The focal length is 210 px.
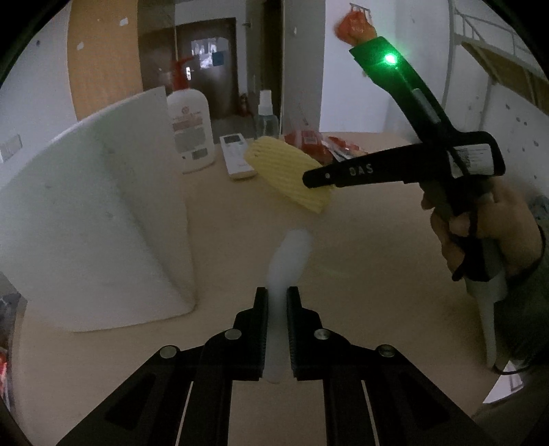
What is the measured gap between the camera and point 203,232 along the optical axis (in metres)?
0.23

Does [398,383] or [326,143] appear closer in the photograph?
[398,383]

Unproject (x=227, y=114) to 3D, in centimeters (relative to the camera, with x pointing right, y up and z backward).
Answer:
(-87.7, 229.7, -334.2)

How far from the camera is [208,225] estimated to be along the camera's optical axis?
240mm

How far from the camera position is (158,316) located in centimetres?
15.3

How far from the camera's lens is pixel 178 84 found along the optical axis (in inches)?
9.17

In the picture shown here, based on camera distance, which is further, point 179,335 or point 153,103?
point 179,335

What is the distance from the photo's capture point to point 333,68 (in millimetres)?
1139

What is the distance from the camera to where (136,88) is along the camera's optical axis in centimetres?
91.4

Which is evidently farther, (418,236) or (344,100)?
(344,100)

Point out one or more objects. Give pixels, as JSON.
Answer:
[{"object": "white foam strip", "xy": [287, 264]}]

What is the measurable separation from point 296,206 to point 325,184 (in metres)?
0.07

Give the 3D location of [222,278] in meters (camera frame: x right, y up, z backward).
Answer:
(-0.049, -0.037, -0.191)

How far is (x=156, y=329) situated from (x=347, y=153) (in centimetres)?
39.1

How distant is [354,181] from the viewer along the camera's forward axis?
12.8cm

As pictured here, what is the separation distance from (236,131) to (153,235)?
3.03m

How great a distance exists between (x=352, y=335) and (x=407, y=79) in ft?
0.62

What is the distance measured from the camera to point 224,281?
0.19 metres
